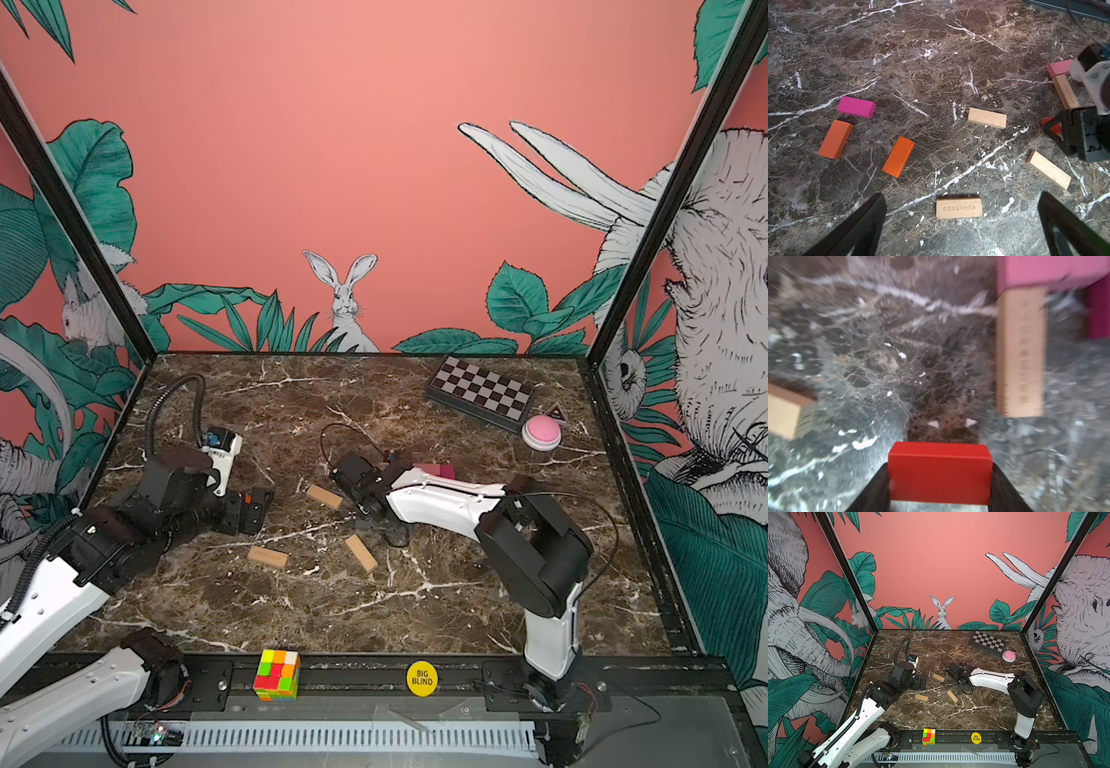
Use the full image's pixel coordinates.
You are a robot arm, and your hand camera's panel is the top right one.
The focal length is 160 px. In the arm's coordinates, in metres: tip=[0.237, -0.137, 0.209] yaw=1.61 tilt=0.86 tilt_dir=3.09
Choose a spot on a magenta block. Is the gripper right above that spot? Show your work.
Magenta block: at (856, 107)
Where the gripper would land: (949, 186)
Offset right in the image ~ -0.175 m
Offset up in the image ~ 0.129 m
Image right, in the arm's axes = (cos(yaw), sin(yaw)) = (cos(1.61), sin(1.61)) = (-0.039, 0.999)
Image up, in the arm's axes = (-sin(yaw), cos(yaw)) = (-0.999, -0.039)
Move = offset right * image right + offset up * image up = -0.175 * (-0.039, 0.999) + 0.129 * (-0.999, -0.039) = (-0.122, -0.180) m
Goal = tip + move = (0.237, -0.137) + (-0.122, -0.180) = (0.115, -0.317) m
Length of the move = sqrt((-0.122)**2 + (-0.180)**2) = 0.217 m
Lined up (within 0.02 m)? 0.217 >= 0.02, so no
